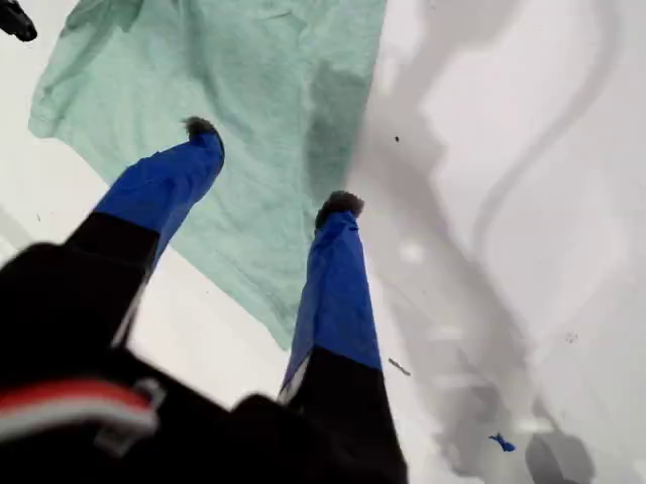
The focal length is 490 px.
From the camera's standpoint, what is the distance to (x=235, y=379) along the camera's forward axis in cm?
36.5

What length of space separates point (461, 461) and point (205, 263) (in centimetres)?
20.5

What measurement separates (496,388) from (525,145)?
0.455 feet

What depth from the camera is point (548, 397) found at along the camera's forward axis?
10.73 inches

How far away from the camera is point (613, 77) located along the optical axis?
0.691 ft

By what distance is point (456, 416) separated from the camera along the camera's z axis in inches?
11.80

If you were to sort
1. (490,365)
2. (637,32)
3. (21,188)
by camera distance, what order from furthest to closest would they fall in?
(21,188), (490,365), (637,32)

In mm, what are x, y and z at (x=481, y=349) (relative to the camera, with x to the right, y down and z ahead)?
(91, 60, 279)

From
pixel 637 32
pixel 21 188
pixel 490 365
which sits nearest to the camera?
pixel 637 32

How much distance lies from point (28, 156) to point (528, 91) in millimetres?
366

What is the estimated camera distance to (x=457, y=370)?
0.29m

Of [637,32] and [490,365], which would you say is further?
[490,365]

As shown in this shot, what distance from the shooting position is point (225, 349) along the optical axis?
359 millimetres

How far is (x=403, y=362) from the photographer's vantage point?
30.2 centimetres

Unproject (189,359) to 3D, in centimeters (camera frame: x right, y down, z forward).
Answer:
(-10.0, 9.0, 38.2)

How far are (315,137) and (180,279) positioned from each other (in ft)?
0.52

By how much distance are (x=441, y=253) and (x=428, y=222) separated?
1.9 centimetres

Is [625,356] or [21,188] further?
[21,188]

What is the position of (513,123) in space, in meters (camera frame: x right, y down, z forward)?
(0.090, -0.055, 0.231)

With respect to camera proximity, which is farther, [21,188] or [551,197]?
[21,188]

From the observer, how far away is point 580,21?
0.682ft

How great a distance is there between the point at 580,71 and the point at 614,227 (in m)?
0.07

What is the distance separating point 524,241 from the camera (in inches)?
9.81
